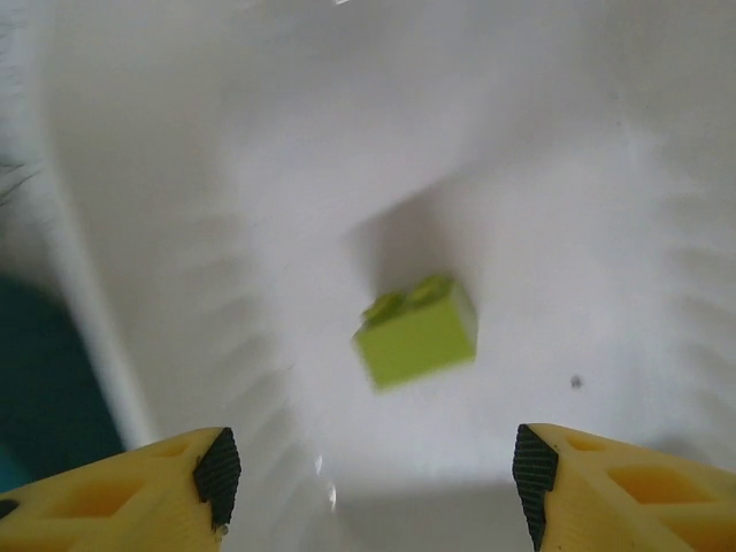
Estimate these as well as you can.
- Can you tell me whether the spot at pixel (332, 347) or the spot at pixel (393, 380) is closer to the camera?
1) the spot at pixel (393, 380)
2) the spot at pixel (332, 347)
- 1)
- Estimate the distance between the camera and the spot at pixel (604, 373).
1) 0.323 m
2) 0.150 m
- 2)
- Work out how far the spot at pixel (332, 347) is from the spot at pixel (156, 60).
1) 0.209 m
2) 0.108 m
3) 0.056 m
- 2)
